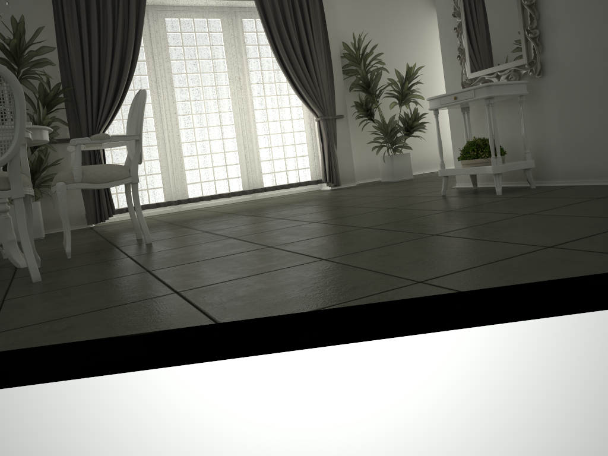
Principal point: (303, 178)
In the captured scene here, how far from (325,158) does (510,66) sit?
9.73 ft

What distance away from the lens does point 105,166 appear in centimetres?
344

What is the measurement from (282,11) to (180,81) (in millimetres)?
1606

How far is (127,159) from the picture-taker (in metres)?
3.80

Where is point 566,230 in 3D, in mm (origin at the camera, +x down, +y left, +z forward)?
(213, -1068, 2136)

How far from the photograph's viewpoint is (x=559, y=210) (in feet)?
8.83

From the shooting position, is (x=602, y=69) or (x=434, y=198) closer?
(x=602, y=69)

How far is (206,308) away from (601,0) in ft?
10.8

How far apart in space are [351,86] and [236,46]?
1.59 meters

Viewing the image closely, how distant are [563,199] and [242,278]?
208 cm

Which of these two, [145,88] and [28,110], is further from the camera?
[145,88]

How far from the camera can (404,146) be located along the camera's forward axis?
6906 mm

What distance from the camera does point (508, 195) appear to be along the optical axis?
369 cm

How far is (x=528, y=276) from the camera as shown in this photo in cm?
152

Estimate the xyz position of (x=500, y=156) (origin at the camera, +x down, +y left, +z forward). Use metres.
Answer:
(-0.16, -1.41, 3.76)

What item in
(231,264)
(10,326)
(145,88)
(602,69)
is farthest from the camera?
(145,88)

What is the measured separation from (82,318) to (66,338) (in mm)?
207

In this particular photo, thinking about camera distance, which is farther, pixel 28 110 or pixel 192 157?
pixel 192 157

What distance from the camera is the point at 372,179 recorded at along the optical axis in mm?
7685

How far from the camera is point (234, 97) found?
6446 millimetres

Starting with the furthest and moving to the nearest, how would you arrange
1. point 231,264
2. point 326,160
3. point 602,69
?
point 326,160
point 602,69
point 231,264

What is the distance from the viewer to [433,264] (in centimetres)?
183

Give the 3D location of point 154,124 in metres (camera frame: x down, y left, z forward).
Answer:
(-0.61, 1.69, 5.94)
